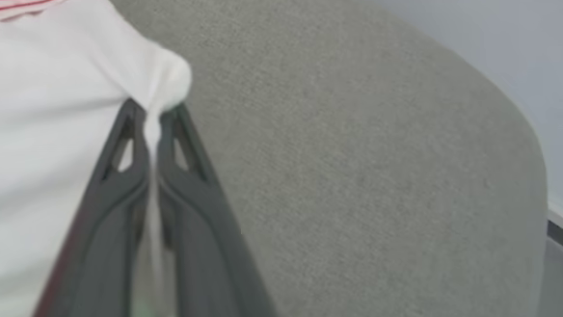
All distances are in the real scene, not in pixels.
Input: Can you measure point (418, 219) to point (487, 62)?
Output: around 13.4 in
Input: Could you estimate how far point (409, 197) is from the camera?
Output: around 14.2 in
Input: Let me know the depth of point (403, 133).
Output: around 14.7 in
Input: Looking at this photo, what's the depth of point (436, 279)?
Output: around 14.0 in
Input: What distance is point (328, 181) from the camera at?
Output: around 12.9 in
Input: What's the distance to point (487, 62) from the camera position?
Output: around 24.6 in
